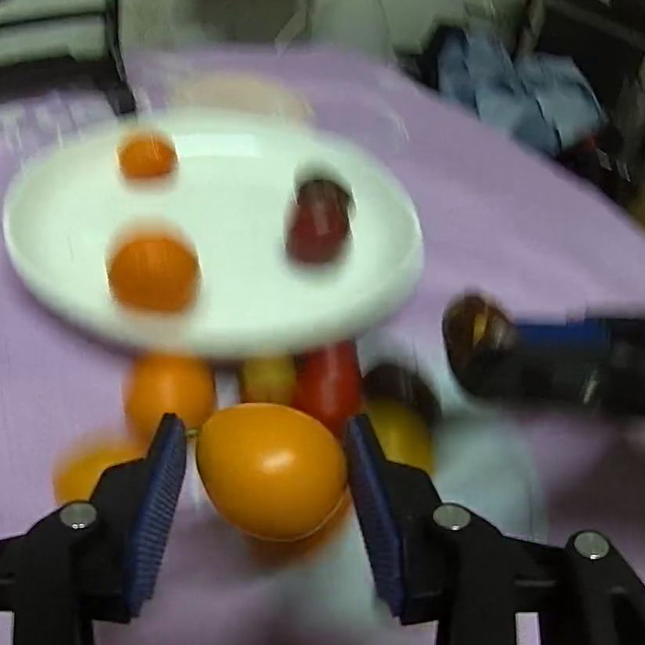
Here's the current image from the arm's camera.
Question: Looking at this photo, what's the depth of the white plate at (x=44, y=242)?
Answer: 26.3 cm

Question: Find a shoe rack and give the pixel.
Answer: I don't see any shoe rack in this image.

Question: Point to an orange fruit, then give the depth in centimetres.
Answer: (x=271, y=471), 10.0 cm

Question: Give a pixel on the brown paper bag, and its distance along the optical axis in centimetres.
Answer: I don't see the brown paper bag anywhere in the frame.

